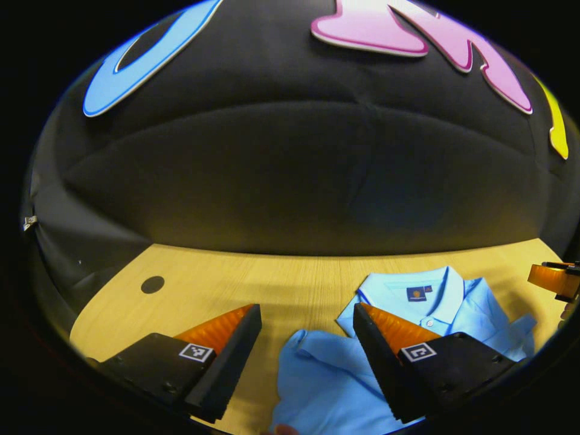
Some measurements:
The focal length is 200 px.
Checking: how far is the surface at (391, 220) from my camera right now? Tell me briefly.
Around 24.9 cm.
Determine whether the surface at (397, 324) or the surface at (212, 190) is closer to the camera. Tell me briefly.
It's the surface at (397, 324).
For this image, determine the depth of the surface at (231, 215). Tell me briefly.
About 27.9 cm from the camera.
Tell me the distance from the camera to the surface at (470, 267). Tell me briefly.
Looks like 22.3 cm.
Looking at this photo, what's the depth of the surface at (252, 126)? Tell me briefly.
17.9 cm, roughly.
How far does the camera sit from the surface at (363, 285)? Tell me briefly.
Depth: 25.8 cm.
